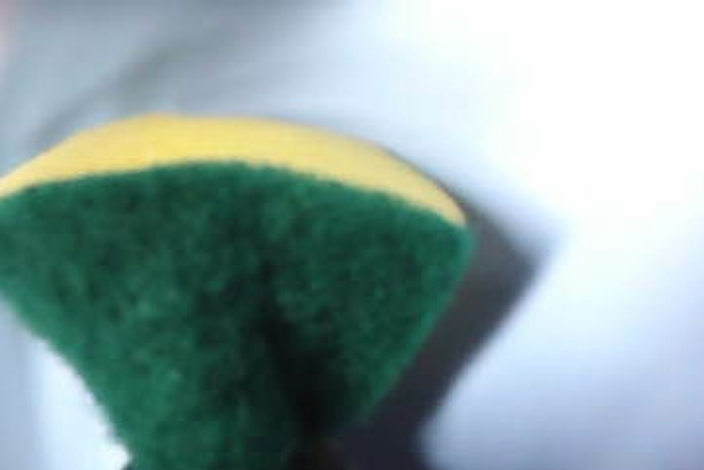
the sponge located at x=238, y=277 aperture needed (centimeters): 5.6
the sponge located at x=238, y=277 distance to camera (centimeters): 9.3
